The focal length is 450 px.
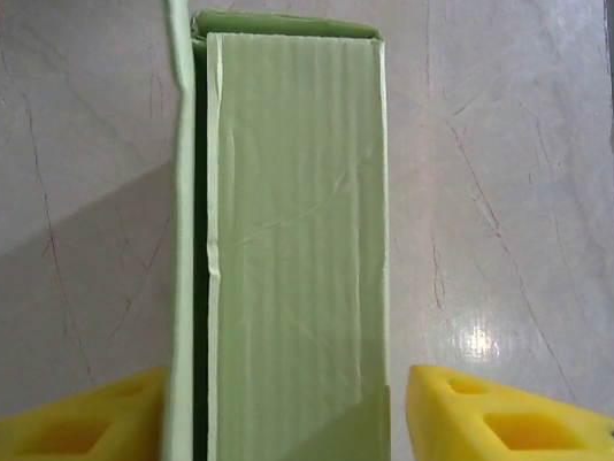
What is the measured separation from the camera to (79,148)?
0.18 m

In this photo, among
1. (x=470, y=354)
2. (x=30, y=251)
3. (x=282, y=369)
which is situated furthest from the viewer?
(x=470, y=354)

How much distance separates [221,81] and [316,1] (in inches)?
5.39

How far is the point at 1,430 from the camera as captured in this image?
65 millimetres

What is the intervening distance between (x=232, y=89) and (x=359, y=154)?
0.03m

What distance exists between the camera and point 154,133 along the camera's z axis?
0.18 meters

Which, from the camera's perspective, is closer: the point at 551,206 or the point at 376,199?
the point at 376,199

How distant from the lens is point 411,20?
0.679ft

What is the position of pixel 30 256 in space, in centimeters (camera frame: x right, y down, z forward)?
(-11.0, 1.1, 17.5)

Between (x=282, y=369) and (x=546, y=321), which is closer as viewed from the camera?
(x=282, y=369)

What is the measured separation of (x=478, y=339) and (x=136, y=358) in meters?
0.15

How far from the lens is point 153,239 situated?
0.599ft

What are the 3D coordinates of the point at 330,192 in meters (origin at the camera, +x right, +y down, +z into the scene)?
(0.005, -0.007, 0.088)

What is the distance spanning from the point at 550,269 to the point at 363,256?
0.520 feet

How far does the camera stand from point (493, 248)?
20.6 centimetres

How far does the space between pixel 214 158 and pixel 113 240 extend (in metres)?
0.12

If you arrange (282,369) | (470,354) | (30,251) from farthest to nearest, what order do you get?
1. (470,354)
2. (30,251)
3. (282,369)

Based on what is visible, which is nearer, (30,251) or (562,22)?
(30,251)

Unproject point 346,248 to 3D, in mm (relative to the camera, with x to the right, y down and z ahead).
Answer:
(8, 4, 88)

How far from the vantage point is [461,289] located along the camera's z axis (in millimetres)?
203

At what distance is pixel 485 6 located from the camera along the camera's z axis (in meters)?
0.21

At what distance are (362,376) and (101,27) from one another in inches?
7.02

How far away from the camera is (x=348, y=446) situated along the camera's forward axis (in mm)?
84
